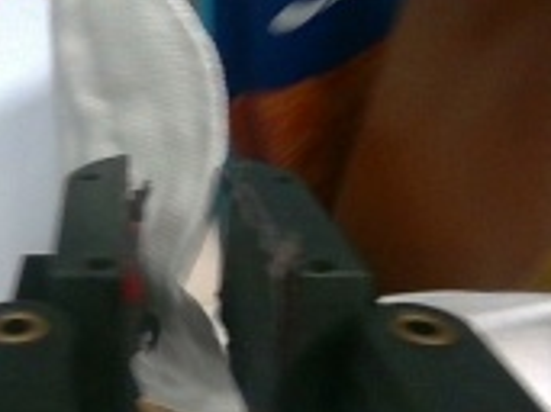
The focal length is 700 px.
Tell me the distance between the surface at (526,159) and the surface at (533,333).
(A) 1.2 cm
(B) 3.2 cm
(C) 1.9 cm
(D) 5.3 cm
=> D
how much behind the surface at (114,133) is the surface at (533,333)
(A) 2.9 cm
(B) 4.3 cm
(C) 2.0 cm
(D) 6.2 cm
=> D
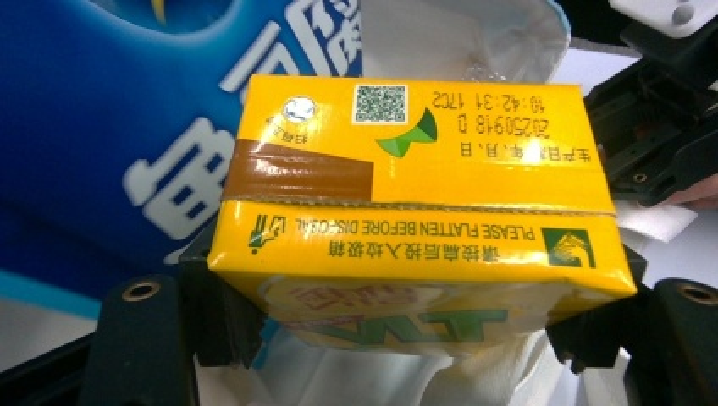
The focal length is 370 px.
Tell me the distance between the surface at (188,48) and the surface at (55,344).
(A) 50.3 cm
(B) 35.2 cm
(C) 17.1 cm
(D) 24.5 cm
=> D
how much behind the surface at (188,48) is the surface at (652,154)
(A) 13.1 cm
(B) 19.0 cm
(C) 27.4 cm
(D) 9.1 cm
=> D
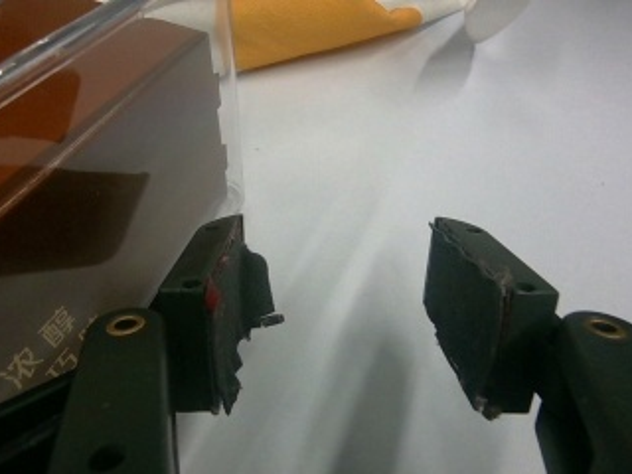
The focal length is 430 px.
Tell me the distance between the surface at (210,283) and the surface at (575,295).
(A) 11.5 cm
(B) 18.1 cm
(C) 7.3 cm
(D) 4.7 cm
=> A
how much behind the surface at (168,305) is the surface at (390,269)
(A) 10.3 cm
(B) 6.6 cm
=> B
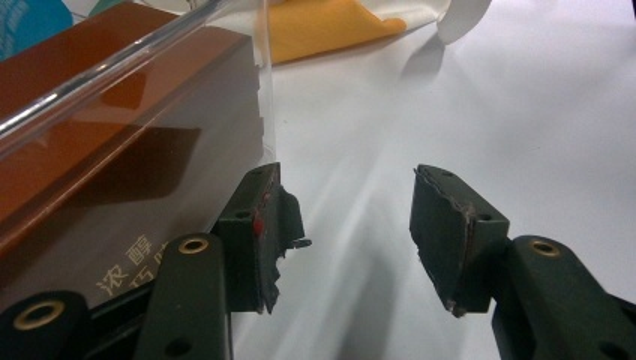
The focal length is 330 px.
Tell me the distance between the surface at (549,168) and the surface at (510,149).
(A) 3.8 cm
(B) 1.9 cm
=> B
